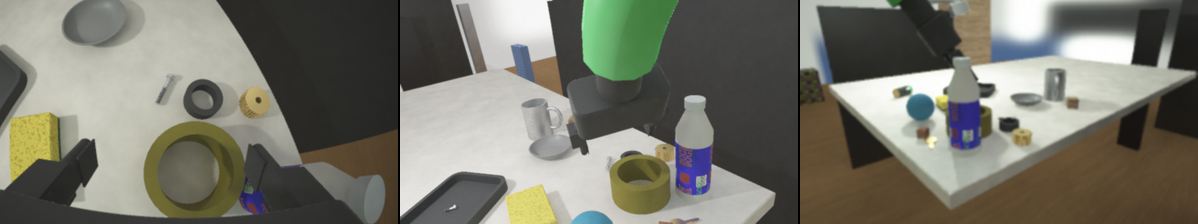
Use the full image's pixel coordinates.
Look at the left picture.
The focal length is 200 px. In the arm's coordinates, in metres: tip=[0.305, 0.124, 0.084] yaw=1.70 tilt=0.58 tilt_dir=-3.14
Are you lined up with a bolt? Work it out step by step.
Bolt: pixel (164, 87)
Spot straight below the gripper: (162, 163)
Offset right in the picture ≈ -0.002 m
Offset up in the picture ≈ 0.092 m
Picture right, in the arm's axes = (cos(yaw), sin(yaw)) = (cos(1.70), sin(1.70)) = (-0.129, 0.992)
Picture up, in the arm's axes = (-sin(yaw), cos(yaw)) = (-0.992, -0.129)
Move = offset right · picture right + offset up · picture up = -0.002 · (-0.129, 0.992) + 0.092 · (-0.992, -0.129) = (-0.091, -0.014) m
Goal = tip + move = (0.305, 0.124) + (-0.091, -0.014) = (0.214, 0.110) m
Distance to move = √((-0.091)² + (-0.014)²) = 0.092 m
Lined up (within 0.02 m)? 0.092 ≥ 0.02, so no
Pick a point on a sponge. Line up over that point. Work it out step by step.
Sponge: pixel (33, 141)
Spot straight below the gripper: (162, 163)
Offset right in the picture ≈ -0.155 m
Offset up in the picture ≈ 0.009 m
Picture right, in the arm's axes = (cos(yaw), sin(yaw)) = (cos(1.70), sin(1.70)) = (-0.129, 0.992)
Picture up, in the arm's axes = (-sin(yaw), cos(yaw)) = (-0.992, -0.129)
Move = offset right · picture right + offset up · picture up = -0.155 · (-0.129, 0.992) + 0.009 · (-0.992, -0.129) = (0.011, -0.155) m
Goal = tip + move = (0.305, 0.124) + (0.011, -0.155) = (0.316, -0.031) m
Distance to move = √(0.011² + (-0.155)²) = 0.155 m
Lined up to begin with (within 0.02 m)? 0.155 ≥ 0.02, so no
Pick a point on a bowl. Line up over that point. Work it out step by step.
Bowl: pixel (93, 20)
Spot straight below the gripper: (162, 163)
Offset right in the picture ≈ -0.120 m
Offset up in the picture ≈ 0.202 m
Picture right, in the arm's axes = (cos(yaw), sin(yaw)) = (cos(1.70), sin(1.70)) = (-0.129, 0.992)
Picture up, in the arm's axes = (-sin(yaw), cos(yaw)) = (-0.992, -0.129)
Move = offset right · picture right + offset up · picture up = -0.120 · (-0.129, 0.992) + 0.202 · (-0.992, -0.129) = (-0.185, -0.145) m
Goal = tip + move = (0.305, 0.124) + (-0.185, -0.145) = (0.120, -0.021) m
Distance to move = √((-0.185)² + (-0.145)²) = 0.235 m
Lined up to begin with (within 0.02 m)? 0.235 ≥ 0.02, so no
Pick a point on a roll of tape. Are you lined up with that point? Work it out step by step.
Roll of tape: pixel (224, 159)
Spot straight below the gripper: (162, 163)
Offset right in the picture ≈ 0.066 m
Offset up in the picture ≈ 0.005 m
Picture right, in the arm's axes = (cos(yaw), sin(yaw)) = (cos(1.70), sin(1.70)) = (-0.129, 0.992)
Picture up, in the arm's axes = (-sin(yaw), cos(yaw)) = (-0.992, -0.129)
Move = offset right · picture right + offset up · picture up = 0.066 · (-0.129, 0.992) + 0.005 · (-0.992, -0.129) = (-0.013, 0.065) m
Goal = tip + move = (0.305, 0.124) + (-0.013, 0.065) = (0.292, 0.189) m
Distance to move = √((-0.013)² + 0.065²) = 0.066 m
Lined up (within 0.02 m)? 0.066 ≥ 0.02, so no
